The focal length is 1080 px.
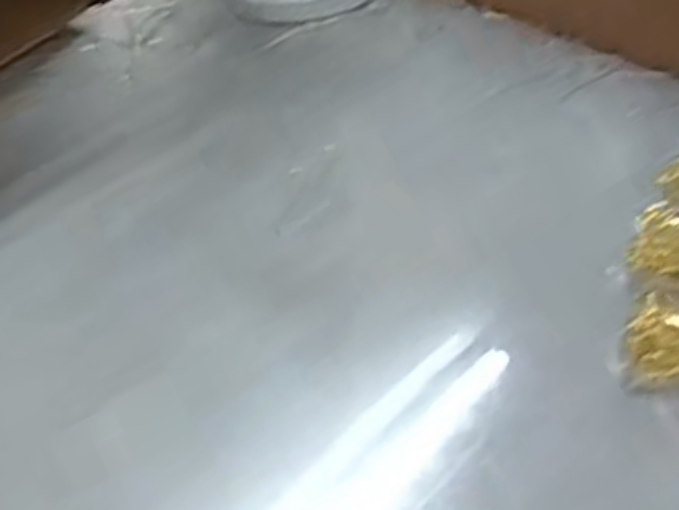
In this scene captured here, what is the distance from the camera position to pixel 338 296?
0.591m

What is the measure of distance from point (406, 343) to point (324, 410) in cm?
6.1

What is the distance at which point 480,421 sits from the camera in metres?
0.504

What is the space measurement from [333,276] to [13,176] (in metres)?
0.200

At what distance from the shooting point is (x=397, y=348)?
1.833 ft

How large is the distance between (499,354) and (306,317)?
4.27 inches

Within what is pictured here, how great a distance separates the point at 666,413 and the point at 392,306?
0.156 metres

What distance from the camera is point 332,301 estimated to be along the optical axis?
0.589 m

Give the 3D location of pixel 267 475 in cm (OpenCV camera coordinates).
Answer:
(-3.0, 9.6, 49.9)

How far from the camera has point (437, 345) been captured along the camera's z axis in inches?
21.96

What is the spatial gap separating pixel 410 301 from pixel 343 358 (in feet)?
0.181

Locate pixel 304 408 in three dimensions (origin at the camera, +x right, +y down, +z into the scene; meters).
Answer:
(-0.015, 0.071, 0.529)

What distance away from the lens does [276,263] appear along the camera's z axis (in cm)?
60.9

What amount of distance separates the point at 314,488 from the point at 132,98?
0.336 meters

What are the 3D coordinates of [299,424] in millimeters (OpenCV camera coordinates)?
(-17, 78, 521)

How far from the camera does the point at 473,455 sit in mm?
491

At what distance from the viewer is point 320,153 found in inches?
27.02

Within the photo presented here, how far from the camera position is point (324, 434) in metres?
0.516
